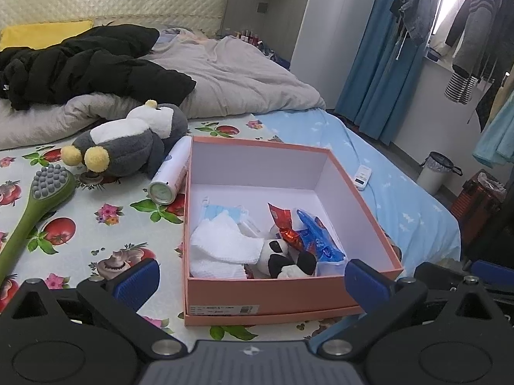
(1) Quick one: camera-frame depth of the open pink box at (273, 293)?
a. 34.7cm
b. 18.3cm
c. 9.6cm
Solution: a.
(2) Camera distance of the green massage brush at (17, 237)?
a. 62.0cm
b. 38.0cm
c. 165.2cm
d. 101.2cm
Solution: b.
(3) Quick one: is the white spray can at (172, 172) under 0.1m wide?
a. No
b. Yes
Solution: b.
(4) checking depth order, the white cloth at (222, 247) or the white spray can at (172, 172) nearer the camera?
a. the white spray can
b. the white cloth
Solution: b.
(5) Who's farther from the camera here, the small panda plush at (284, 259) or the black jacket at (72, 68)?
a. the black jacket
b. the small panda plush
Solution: a.
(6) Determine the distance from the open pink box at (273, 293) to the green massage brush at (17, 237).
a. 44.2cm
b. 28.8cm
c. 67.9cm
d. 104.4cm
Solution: a.
